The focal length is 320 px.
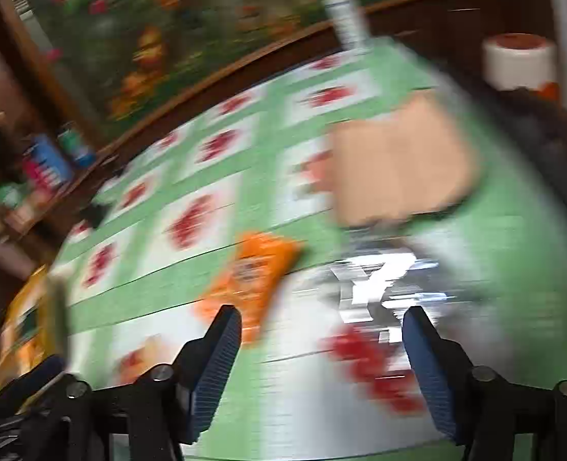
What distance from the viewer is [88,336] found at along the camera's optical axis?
33.0 centimetres

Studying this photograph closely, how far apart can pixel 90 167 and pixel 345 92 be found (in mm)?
1555

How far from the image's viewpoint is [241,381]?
19.5 cm

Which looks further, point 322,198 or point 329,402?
point 322,198

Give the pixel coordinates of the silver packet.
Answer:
(381, 284)

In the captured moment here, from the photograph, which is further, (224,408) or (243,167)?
(243,167)

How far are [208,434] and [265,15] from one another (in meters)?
1.425

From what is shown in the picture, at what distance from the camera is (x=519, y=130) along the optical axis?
0.639 feet

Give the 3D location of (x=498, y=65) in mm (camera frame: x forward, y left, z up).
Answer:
(805, -744, 596)

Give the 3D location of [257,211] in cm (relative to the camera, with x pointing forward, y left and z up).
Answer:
(31.9, 2.6, 1.9)

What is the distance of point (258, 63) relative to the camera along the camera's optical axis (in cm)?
119.3

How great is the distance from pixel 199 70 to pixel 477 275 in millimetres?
1454

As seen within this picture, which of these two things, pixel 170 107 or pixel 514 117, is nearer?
pixel 514 117

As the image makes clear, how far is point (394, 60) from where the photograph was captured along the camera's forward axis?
0.414 m

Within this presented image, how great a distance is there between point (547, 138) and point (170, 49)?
4.798 feet

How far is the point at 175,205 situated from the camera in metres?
0.429

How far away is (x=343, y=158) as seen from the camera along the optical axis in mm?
268

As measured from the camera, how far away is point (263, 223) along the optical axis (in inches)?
11.83
